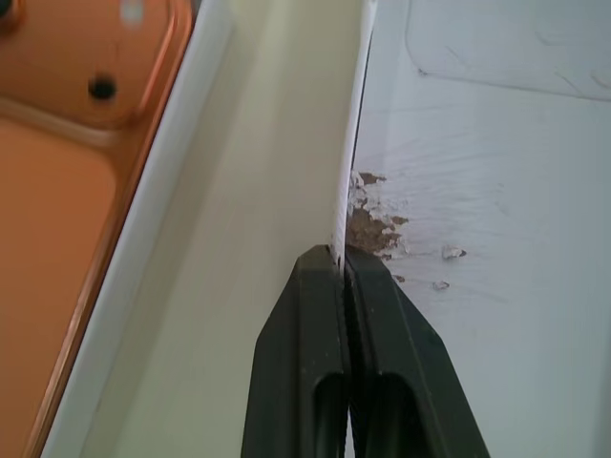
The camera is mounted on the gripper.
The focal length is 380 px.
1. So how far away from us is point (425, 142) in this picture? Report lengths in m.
0.109 m
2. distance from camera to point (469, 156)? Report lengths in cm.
11.0 cm
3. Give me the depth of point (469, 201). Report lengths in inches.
4.3 in
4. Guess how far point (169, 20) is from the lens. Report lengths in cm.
9.1 cm
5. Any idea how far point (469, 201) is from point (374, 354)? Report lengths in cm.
6.6 cm
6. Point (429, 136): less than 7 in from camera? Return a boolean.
True
